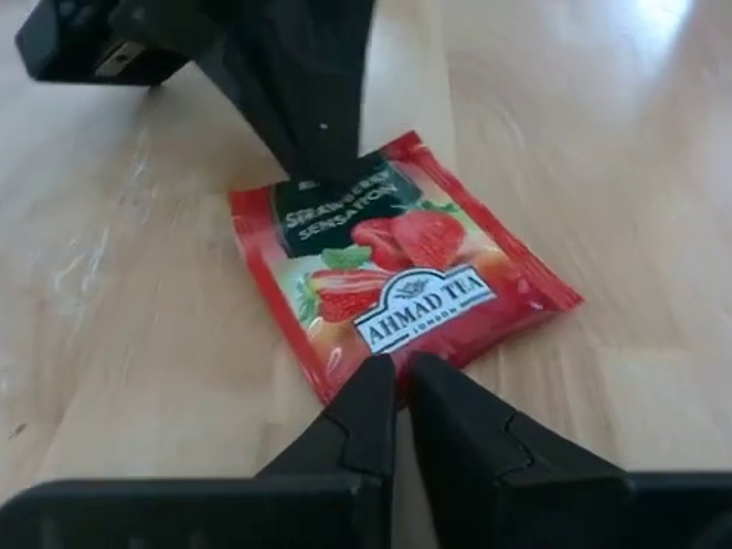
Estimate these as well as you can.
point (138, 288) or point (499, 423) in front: Point (499, 423)
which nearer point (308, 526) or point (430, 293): Point (308, 526)
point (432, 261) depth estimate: 11.0 centimeters
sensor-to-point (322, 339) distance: 10.0 centimeters
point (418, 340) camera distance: 9.9 centimeters
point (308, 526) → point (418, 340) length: 6.5 centimeters
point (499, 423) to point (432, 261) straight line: 4.6 centimeters
